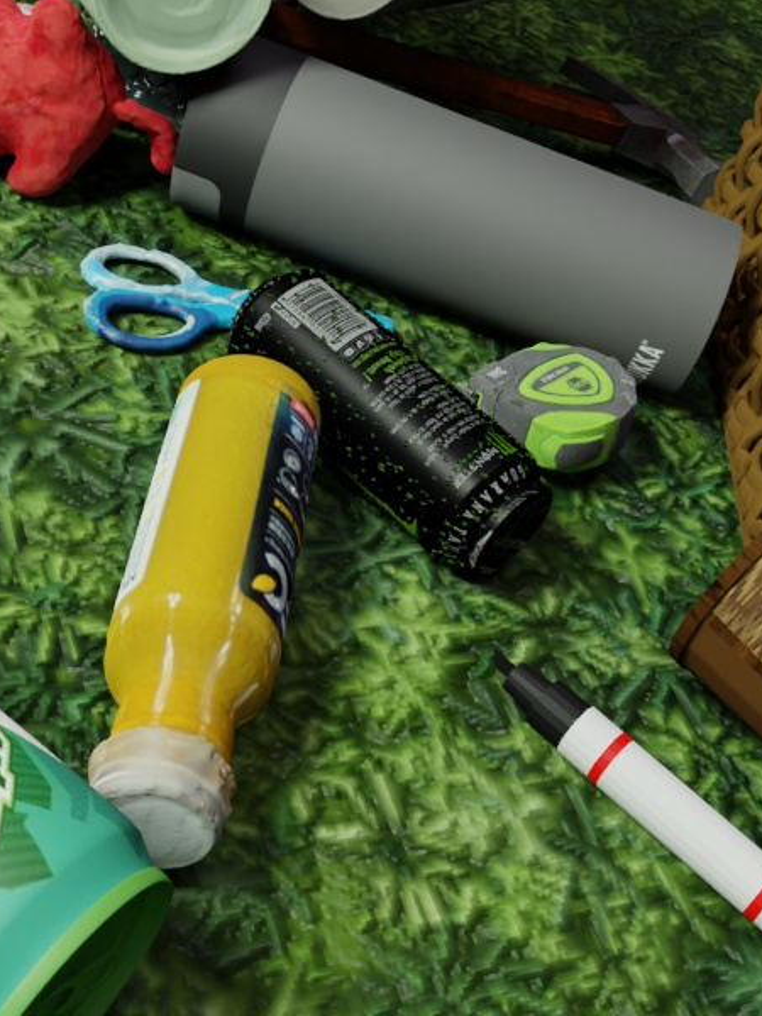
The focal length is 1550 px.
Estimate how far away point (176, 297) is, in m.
0.640
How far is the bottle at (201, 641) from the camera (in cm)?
49.4
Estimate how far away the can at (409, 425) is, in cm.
58.5
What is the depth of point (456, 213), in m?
0.642
